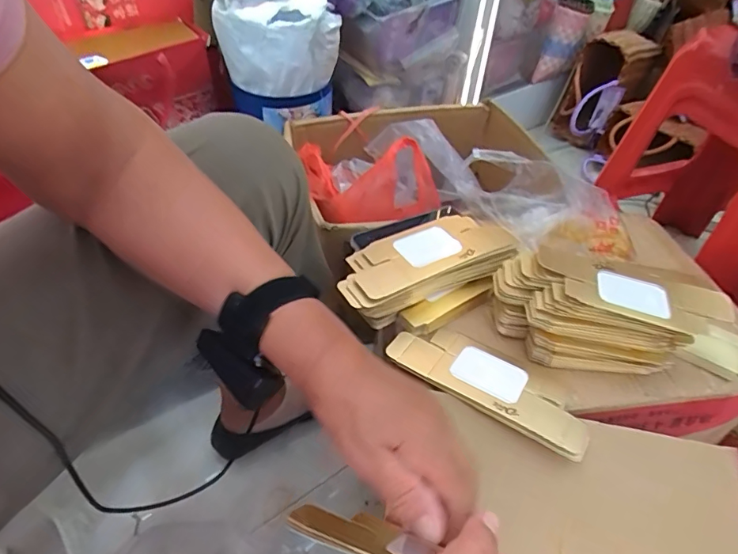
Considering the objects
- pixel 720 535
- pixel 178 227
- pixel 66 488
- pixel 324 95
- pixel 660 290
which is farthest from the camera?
pixel 324 95

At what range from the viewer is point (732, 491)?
437 mm

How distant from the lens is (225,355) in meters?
0.374

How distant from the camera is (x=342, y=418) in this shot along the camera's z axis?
30.9 cm

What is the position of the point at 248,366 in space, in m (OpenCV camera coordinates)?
(-0.090, 0.067, 0.367)

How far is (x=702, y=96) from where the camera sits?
75.9 centimetres

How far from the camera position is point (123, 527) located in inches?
27.00

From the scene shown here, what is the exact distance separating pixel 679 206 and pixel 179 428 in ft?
3.691

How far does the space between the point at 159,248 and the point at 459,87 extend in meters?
1.058

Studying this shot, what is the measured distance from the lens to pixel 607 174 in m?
1.192

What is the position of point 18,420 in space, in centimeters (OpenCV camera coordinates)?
(-27.0, 11.1, 37.8)

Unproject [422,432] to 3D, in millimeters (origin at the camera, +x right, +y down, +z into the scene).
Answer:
(34, 98, 308)

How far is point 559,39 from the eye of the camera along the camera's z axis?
1366 mm

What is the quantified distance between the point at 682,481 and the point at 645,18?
4.825 ft

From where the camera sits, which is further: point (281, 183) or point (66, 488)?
point (66, 488)

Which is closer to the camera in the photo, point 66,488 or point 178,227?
point 178,227

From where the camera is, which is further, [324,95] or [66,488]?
[324,95]

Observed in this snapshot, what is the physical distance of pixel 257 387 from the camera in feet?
1.185

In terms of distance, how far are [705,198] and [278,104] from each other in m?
0.914

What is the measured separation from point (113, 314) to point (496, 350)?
1.232 ft

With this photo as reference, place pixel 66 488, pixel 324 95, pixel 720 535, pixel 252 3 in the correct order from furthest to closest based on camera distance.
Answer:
pixel 324 95, pixel 252 3, pixel 66 488, pixel 720 535

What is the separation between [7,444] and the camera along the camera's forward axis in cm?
37.5

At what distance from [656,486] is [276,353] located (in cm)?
37.8
